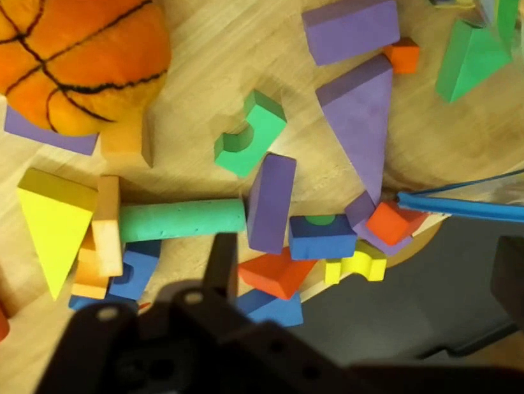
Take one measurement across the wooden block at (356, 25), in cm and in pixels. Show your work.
True span ≈ 7.6 cm
Edges: (307, 41), (397, 12)
Span in the image = √((397 − 307)² + (41 − 12)²) = 95 px
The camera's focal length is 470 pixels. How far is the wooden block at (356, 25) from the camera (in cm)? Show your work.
Depth = focal length × true span / span in the image = 470 × 7.6 / 95 = 37.6 cm
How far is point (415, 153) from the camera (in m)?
0.523
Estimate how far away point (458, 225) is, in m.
1.936
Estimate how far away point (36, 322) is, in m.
0.619
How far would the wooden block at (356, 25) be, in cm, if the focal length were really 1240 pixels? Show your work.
Depth = focal length × true span / span in the image = 1240 × 7.6 / 95 = 99.2 cm
